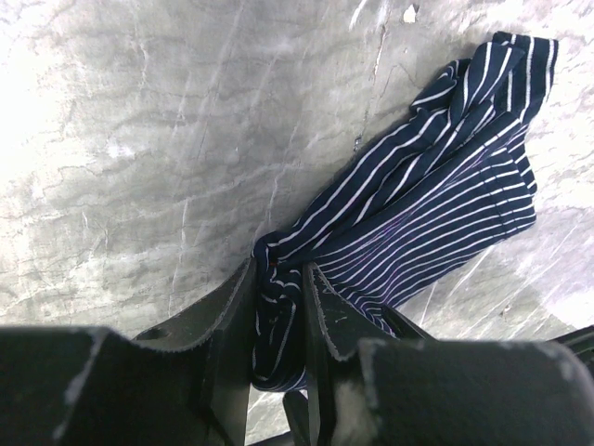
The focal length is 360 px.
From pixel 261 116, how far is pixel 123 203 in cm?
5.4

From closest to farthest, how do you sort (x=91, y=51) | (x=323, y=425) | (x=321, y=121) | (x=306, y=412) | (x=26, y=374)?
(x=26, y=374) → (x=323, y=425) → (x=91, y=51) → (x=321, y=121) → (x=306, y=412)

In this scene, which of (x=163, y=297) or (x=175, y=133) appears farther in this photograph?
(x=163, y=297)

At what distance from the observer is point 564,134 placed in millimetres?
192

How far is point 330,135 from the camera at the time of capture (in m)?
0.137

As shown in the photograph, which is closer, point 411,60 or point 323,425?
point 323,425

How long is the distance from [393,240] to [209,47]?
11.4cm

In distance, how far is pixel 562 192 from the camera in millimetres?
223

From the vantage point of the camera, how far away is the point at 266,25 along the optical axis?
10.8 cm

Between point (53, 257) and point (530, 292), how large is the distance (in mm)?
314

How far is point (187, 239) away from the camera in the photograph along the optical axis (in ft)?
0.448

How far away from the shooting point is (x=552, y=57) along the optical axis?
142 mm

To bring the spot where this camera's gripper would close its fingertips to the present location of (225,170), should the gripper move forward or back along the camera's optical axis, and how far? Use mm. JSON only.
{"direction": "back", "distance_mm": 22}

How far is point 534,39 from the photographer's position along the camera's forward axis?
14.1 cm

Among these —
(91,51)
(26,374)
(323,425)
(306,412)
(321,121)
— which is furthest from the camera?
(306,412)

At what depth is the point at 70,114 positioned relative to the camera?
100 mm

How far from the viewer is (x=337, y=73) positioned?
12.4cm

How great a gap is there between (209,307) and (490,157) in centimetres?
13.9

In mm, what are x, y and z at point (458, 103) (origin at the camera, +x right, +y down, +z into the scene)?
(65, -48, 144)

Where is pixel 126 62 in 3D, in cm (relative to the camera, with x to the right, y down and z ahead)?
(-4.7, -4.5, 9.9)

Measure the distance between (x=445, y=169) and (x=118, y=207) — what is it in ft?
0.421

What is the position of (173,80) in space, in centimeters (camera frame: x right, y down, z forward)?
(-3.6, -4.2, 10.6)

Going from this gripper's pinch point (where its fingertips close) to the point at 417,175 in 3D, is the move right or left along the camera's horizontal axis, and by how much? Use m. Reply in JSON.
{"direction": "right", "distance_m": 0.057}

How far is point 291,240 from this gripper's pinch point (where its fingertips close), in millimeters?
12

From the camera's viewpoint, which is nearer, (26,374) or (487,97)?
(26,374)

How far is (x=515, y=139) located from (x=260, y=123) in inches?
4.63

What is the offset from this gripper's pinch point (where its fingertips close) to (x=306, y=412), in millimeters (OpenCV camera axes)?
(11, 65, 10)
